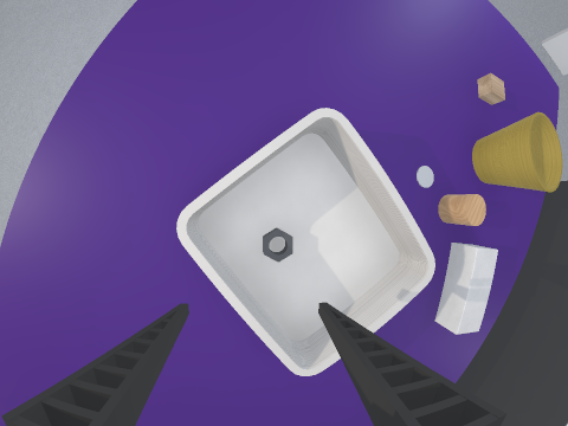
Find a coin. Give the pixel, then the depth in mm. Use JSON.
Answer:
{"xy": [425, 176], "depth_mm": 277}

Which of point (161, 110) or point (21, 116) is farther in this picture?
point (21, 116)

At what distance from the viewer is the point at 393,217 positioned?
235 mm

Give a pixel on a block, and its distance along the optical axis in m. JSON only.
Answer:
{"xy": [491, 89], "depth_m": 0.263}

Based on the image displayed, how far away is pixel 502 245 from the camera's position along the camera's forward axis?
302mm

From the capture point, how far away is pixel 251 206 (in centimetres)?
25.2

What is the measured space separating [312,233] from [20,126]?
5.121ft

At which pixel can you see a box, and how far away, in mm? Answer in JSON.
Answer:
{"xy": [466, 288], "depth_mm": 248}

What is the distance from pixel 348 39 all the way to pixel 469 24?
22.8 centimetres

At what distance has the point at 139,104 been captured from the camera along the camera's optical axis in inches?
9.27

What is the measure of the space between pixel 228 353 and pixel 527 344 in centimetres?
67.7

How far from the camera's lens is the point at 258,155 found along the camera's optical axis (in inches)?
7.82

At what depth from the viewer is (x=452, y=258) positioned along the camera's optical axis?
281mm

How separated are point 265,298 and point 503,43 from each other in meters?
0.52

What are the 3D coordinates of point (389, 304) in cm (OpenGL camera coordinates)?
(9.4, -8.0, -22.6)

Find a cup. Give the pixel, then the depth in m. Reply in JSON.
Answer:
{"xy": [515, 155], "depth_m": 0.212}

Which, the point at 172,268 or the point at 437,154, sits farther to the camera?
the point at 437,154

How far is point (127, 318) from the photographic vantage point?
9.52 inches

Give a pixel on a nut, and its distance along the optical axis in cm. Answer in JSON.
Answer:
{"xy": [277, 255], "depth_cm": 24.3}

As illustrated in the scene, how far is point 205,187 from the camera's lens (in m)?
0.25

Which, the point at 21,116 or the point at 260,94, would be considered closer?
the point at 260,94

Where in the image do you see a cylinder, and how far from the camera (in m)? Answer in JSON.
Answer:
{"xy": [463, 210], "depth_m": 0.241}

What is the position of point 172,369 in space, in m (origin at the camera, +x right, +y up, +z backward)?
(-0.115, -0.169, -0.250)
